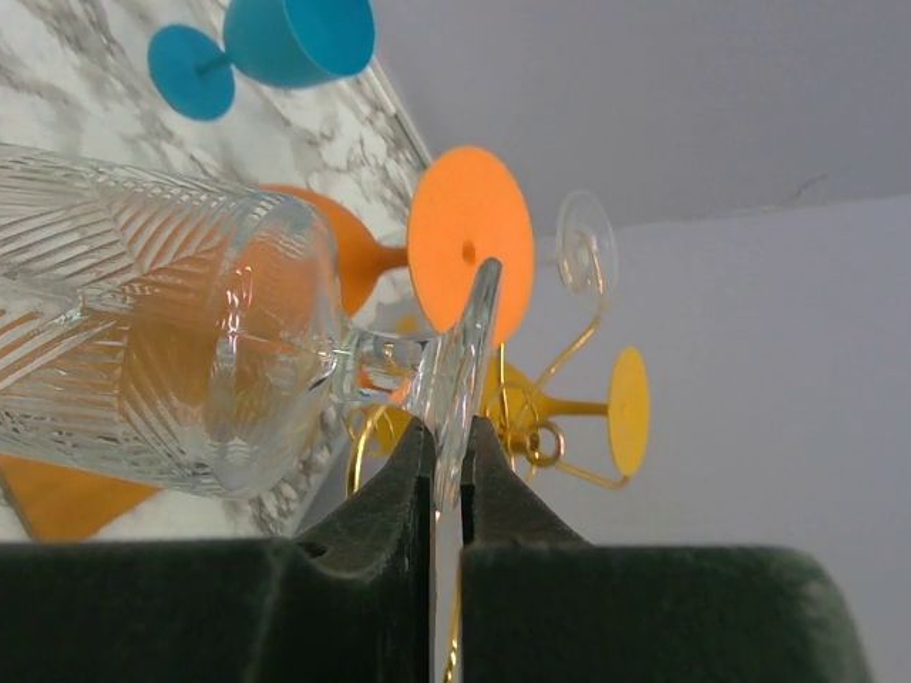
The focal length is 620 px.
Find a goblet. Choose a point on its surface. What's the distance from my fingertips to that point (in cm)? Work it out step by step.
Where the fingertips would meet: pixel (457, 424), depth ~ 14.9 cm
Goblet: pixel (117, 337), depth ~ 10.8 cm
Ahead = object depth - fingertip depth = 10.8 - 14.9 = -4.1 cm
Right of the fingertips ~ -5.8 cm
Down from the fingertips ~ -2.0 cm
Total distance = sqrt(ahead**2 + right**2 + down**2) = sqrt((-4.1)**2 + (-5.8)**2 + (-2.0)**2) = 7.4 cm
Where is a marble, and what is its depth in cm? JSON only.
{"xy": [20, 71], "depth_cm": 39.9}
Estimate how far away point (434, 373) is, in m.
0.134
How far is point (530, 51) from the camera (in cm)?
62.3
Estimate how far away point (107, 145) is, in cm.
44.4
